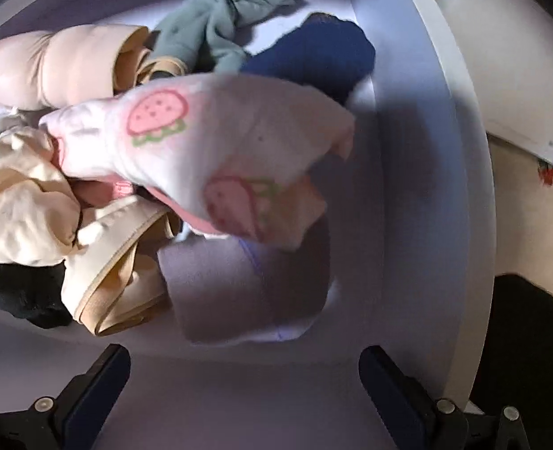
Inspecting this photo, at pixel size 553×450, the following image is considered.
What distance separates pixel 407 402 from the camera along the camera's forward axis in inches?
2.56

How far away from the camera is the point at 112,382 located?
0.076 m

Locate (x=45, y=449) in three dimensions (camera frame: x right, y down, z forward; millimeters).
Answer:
(-53, 50, 29)

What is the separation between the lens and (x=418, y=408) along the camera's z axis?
0.061 m

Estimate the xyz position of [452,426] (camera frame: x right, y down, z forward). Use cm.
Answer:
(5.2, 5.2, 4.9)

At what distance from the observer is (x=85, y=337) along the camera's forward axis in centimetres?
14.1

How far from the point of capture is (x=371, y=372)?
0.303 ft

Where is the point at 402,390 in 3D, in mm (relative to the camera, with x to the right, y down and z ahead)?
(44, 52, 71)

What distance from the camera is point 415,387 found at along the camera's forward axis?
0.072m

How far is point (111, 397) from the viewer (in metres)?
0.072

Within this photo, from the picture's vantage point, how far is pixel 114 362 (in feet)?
0.264

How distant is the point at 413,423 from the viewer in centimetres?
5.8
